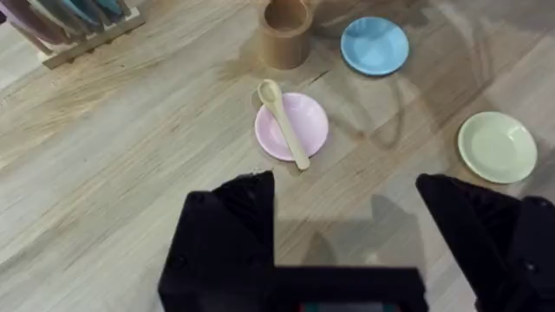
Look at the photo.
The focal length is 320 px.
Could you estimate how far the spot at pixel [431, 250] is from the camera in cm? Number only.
31.0

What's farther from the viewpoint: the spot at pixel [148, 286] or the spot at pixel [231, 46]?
spot at pixel [231, 46]

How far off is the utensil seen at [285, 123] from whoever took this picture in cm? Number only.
33.4

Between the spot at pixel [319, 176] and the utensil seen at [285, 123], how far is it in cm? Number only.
6.6

